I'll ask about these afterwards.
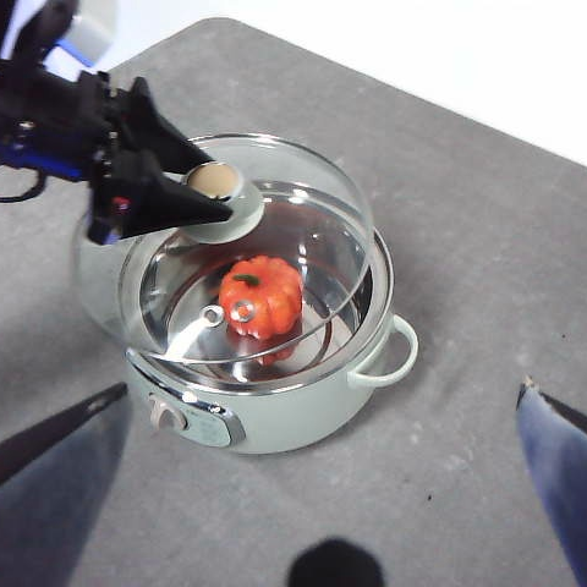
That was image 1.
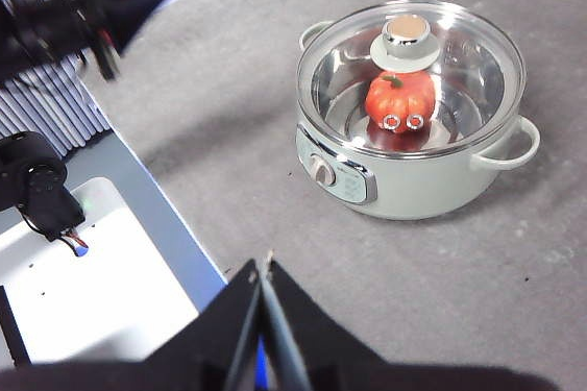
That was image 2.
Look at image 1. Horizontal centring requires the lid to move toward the right.
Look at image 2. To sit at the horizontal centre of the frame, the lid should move left.
